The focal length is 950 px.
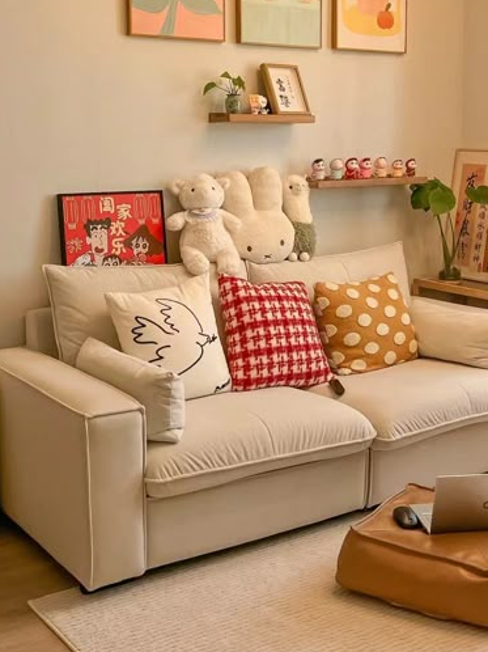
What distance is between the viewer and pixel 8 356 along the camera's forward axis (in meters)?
3.28

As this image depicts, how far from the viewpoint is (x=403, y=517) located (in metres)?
2.75

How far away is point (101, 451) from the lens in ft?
8.76

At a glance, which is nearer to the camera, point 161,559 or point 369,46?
point 161,559

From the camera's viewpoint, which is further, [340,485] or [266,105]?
[266,105]

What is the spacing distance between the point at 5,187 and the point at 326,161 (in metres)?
1.42

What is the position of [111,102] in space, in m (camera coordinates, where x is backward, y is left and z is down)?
(-3.56, 0.50, -0.84)

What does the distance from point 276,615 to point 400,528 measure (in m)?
0.41

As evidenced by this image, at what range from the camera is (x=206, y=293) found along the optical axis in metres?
3.41

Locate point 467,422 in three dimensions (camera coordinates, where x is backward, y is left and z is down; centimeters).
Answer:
(-336, -79, 34)

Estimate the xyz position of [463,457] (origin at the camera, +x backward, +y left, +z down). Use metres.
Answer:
(-3.45, -0.79, 0.47)

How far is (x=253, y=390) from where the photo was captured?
335cm

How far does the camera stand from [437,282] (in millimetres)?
4362

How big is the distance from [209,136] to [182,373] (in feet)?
3.63

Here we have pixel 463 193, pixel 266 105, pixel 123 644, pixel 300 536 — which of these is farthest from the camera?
pixel 463 193

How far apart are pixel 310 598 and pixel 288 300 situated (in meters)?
1.15

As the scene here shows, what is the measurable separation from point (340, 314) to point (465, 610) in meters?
1.35

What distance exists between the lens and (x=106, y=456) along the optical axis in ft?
8.78

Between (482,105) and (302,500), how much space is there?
2317 mm

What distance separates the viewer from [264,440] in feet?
9.64

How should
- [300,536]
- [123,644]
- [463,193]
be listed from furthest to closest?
[463,193]
[300,536]
[123,644]

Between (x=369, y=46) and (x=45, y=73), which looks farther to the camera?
(x=369, y=46)

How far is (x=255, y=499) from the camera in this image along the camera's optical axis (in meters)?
3.01
